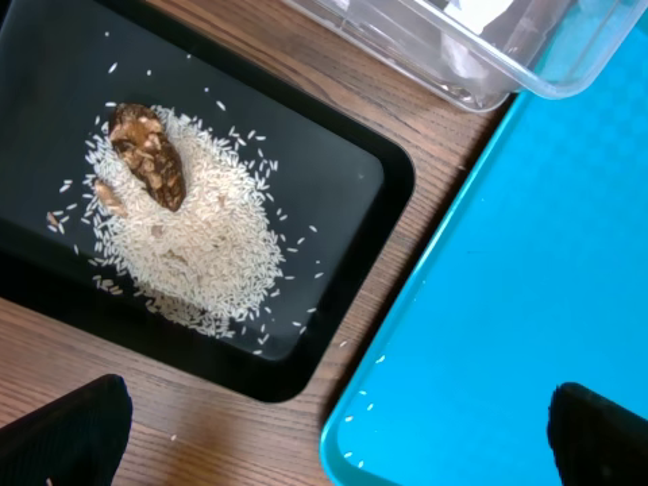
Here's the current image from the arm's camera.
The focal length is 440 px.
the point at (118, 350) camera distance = 311 millimetres
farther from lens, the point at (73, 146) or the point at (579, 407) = The point at (73, 146)
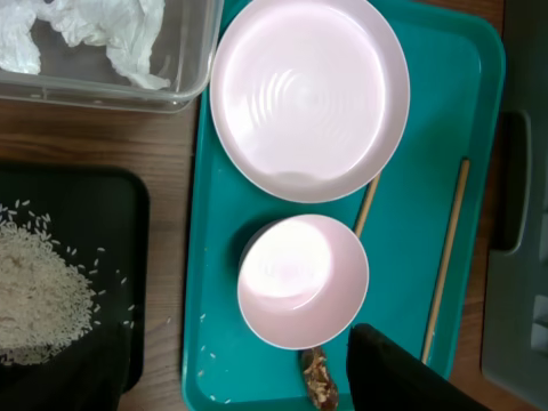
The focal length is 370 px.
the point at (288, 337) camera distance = 336 millimetres
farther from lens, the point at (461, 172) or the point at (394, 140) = The point at (461, 172)
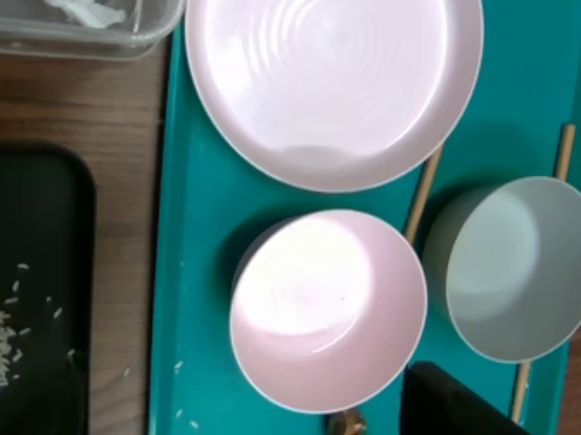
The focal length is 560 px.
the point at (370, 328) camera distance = 370 millimetres
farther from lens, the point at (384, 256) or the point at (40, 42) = The point at (384, 256)
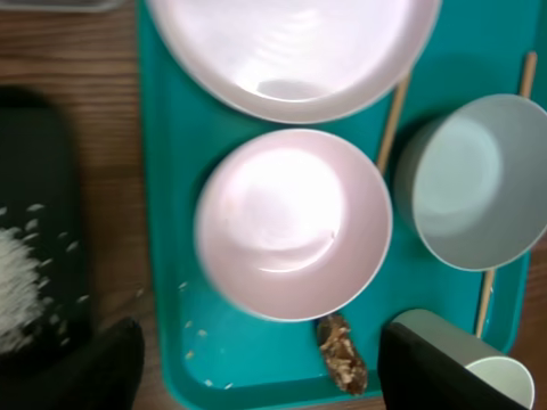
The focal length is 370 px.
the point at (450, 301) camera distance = 324 millimetres
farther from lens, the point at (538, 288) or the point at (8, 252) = The point at (538, 288)
